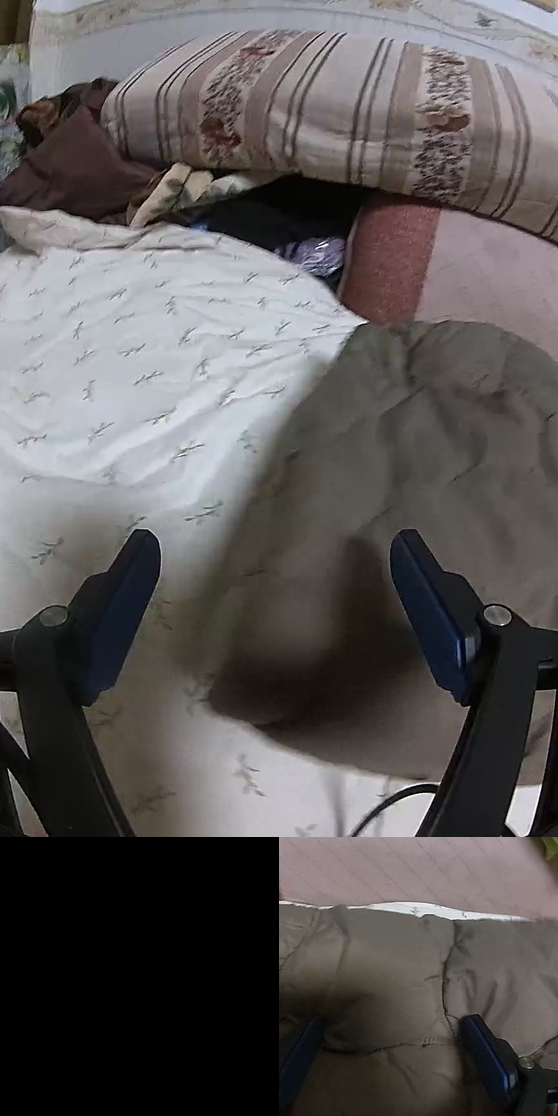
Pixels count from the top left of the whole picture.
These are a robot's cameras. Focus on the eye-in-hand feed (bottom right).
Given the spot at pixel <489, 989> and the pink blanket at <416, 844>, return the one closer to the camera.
the spot at pixel <489, 989>
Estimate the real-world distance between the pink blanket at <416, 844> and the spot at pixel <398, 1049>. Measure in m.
Somewhere around 0.283 metres.
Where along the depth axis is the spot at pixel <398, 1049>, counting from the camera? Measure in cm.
It's 10.6 centimetres away.
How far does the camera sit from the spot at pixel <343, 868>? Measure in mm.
294 millimetres, roughly.
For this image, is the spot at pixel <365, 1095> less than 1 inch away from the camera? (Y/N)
N
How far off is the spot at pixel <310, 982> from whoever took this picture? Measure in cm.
I'd estimate 10.9 centimetres.
